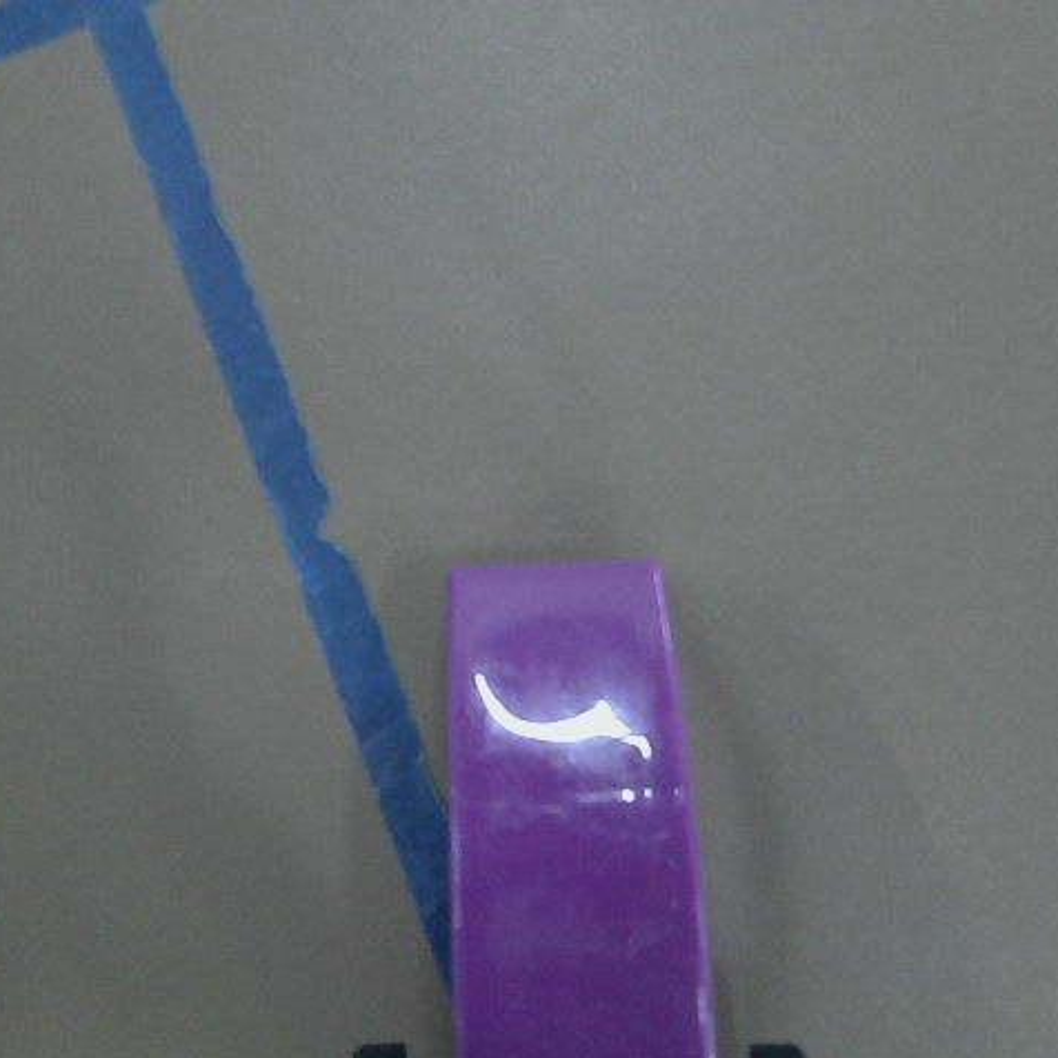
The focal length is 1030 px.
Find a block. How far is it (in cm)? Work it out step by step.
Pixel: (572, 821)
Opposite edges: (452, 819), (692, 813)
Size in the image = sqrt((692 - 452)^2 + (819 - 813)^2) = 240 px
Physical size ≈ 3.2 cm
Distance from the camera = focal length * physical size / size in the image = 1030 * 3.2 / 240 = 13.7 cm
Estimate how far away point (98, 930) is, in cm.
15.9
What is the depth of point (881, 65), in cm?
17.6
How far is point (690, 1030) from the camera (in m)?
0.133
